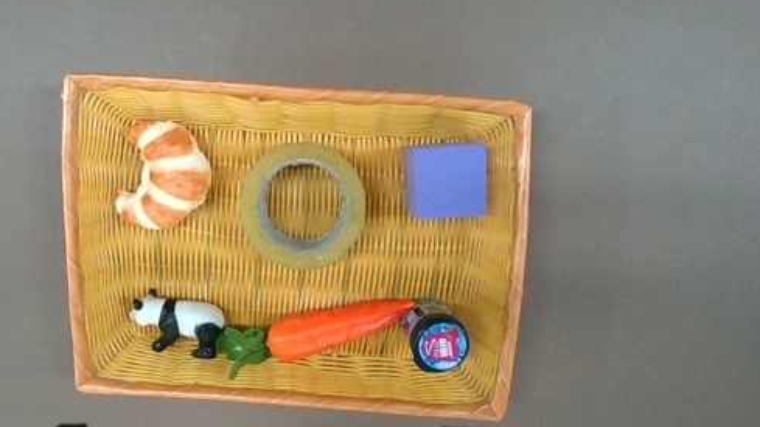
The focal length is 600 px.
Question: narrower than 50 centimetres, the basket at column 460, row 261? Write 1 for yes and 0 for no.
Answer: 1

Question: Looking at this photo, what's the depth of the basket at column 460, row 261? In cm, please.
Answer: 57.7 centimetres.

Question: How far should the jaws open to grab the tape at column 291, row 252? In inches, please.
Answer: 4.2 inches.

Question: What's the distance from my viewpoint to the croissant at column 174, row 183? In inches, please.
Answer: 20.6 inches.

